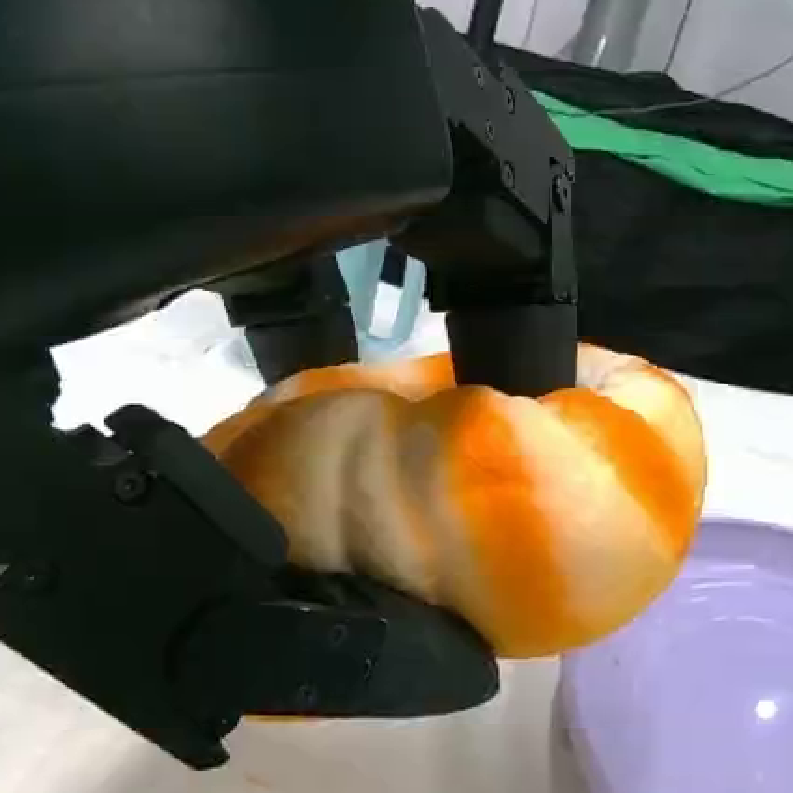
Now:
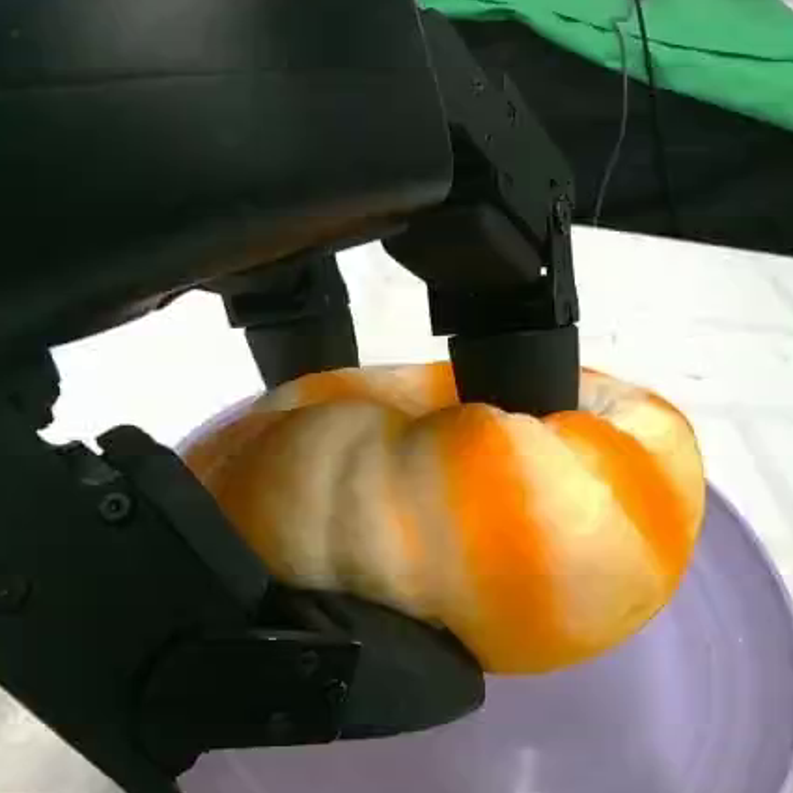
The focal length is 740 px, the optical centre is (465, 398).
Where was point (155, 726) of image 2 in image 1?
on the gripper
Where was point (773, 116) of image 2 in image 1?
out of view
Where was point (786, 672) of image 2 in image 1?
out of view
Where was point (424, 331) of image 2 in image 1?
[746, 491]
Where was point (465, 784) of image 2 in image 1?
out of view
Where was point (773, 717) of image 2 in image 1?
out of view
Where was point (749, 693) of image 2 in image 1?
out of view
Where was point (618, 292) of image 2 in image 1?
out of view
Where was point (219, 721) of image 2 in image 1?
on the gripper
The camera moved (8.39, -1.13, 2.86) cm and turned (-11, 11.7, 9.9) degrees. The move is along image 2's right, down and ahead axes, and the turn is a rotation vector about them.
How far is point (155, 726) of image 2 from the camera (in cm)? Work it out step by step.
In image 1: it moves with the camera, so can't triangulate
Depth ≈ 7.9 cm
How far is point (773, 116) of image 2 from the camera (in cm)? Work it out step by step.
In image 1: out of view, so can't triangulate
Depth ≈ 65.2 cm
